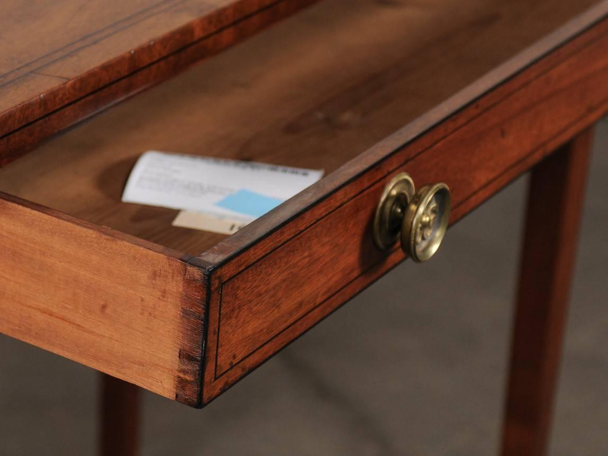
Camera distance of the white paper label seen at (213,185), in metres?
1.083 metres.

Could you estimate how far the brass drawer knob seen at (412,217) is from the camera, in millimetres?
1028 millimetres.

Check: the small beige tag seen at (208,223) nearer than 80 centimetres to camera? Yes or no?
No.

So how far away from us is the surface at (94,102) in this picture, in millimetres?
1003 millimetres.

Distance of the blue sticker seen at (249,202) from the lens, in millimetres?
1065 millimetres.

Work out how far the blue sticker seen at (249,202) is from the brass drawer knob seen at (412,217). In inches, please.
3.6 inches.

